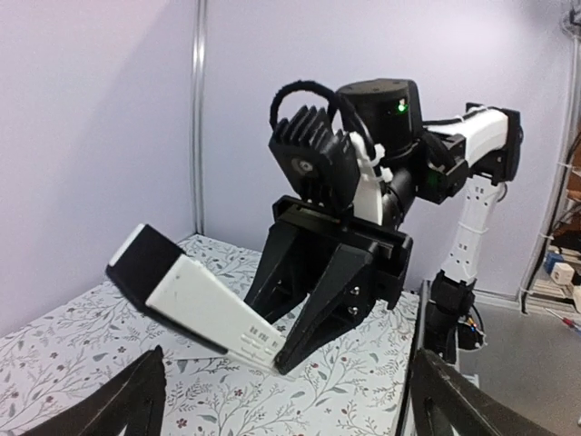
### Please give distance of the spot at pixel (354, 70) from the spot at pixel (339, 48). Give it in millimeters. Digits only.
69

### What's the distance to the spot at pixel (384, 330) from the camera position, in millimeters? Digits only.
591

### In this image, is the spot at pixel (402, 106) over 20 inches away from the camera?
no

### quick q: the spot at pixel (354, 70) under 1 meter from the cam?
yes

